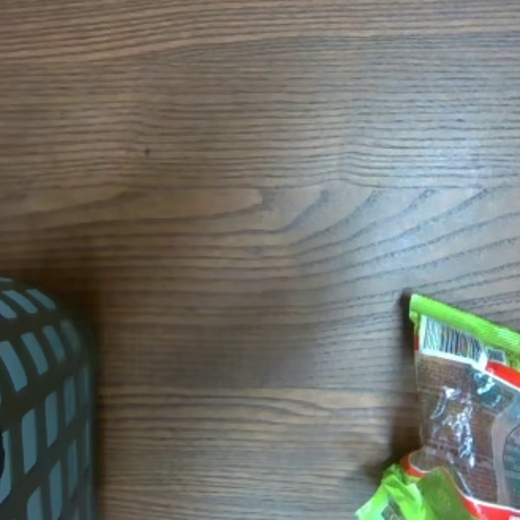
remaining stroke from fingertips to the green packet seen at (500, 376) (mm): 147
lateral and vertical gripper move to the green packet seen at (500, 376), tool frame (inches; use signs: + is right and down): (5.0, 4.1)
